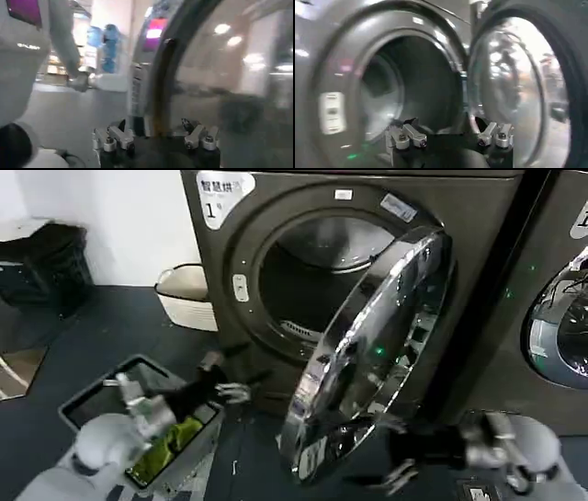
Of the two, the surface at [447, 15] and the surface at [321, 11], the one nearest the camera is the surface at [321, 11].
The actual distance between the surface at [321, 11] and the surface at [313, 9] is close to 0.4 in.
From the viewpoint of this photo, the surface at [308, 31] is 12.0 in away.
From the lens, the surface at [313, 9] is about 12.1 in away.
